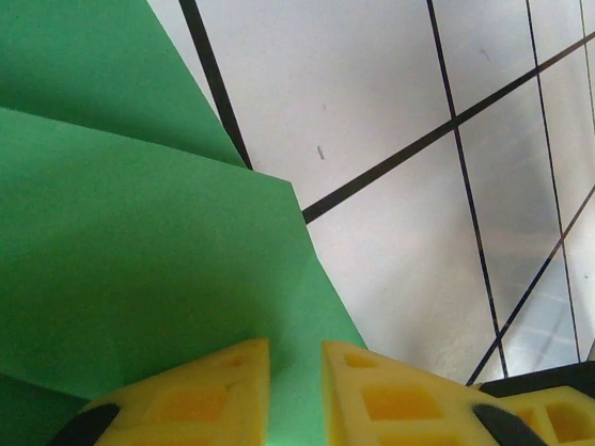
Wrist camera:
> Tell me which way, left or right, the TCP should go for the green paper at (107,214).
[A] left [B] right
A
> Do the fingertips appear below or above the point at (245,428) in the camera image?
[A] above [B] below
A
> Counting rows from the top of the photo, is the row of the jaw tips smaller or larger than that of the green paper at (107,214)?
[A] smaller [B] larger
B
